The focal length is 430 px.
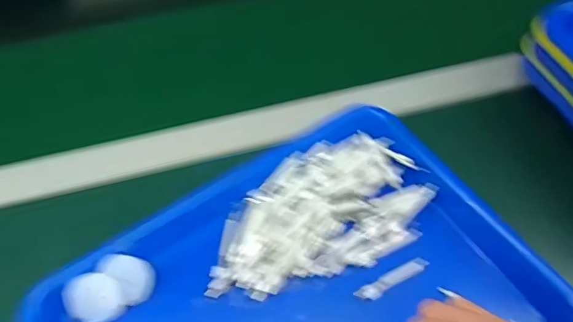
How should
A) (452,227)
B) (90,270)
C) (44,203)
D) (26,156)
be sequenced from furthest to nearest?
(26,156) → (44,203) → (452,227) → (90,270)

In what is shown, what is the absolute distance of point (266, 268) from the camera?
32.1cm

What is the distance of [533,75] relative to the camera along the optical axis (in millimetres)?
394

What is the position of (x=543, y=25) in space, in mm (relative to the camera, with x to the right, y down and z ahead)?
(223, -117, 373)

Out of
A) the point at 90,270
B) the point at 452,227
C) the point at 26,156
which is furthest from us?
the point at 26,156

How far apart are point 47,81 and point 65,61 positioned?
5.2cm

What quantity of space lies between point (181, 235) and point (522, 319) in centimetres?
25.9

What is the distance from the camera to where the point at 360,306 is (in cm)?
31.8

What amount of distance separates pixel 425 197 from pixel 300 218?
0.342 ft

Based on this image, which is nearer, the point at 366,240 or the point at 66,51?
the point at 366,240

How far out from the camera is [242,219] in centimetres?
34.0

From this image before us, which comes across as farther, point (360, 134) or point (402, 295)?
point (360, 134)

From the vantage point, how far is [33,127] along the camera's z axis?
2.464 feet

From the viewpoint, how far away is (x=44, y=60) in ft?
2.479

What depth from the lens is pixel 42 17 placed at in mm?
739

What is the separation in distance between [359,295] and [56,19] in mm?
725

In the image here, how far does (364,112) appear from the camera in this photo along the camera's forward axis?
15.08 inches

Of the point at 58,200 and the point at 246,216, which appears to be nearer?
the point at 246,216

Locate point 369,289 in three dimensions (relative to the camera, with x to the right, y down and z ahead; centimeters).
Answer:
(6.1, 9.5, 31.8)

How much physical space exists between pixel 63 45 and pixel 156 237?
60.6cm

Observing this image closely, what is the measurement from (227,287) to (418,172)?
0.593 feet

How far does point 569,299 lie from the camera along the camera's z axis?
29.4 cm

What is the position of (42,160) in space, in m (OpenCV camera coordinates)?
(-0.408, -0.002, 0.720)
